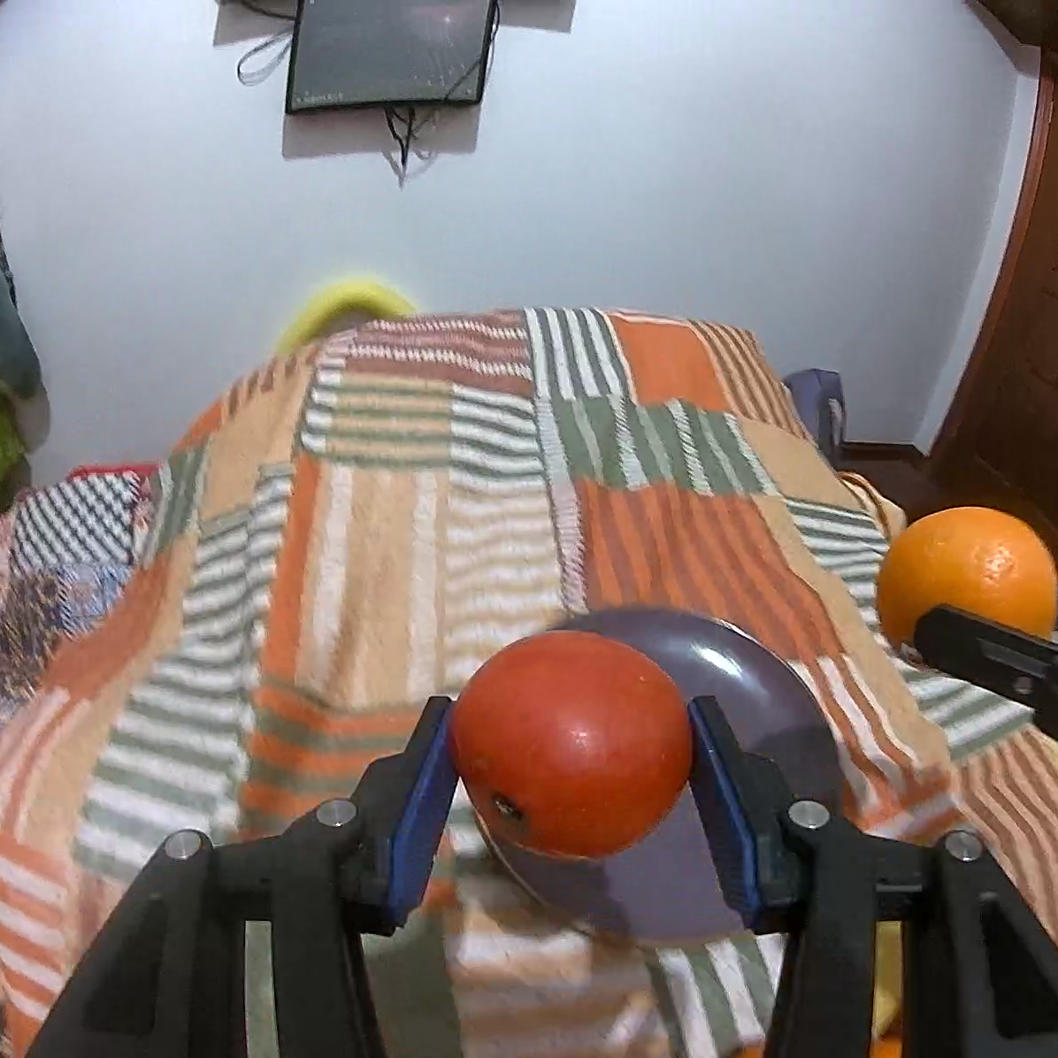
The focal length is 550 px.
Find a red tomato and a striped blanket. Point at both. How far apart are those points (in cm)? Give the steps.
Red tomato: pixel (571, 732), depth ≈ 9.4 cm
Striped blanket: pixel (404, 496), depth ≈ 38.1 cm
Difference in the image plane ≈ 14.9 cm
Depth difference = 38.1 − 9.4 = 28.7 cm
Distance = √(difference in the image plane² + depth difference²) = √(14.9² + 28.7²) = 32.3 cm
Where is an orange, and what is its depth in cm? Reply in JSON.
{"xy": [979, 561], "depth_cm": 13.0}
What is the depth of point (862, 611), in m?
0.37
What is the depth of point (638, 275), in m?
1.21
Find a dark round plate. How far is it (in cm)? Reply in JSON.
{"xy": [655, 892], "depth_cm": 21.3}
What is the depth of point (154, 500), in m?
0.42
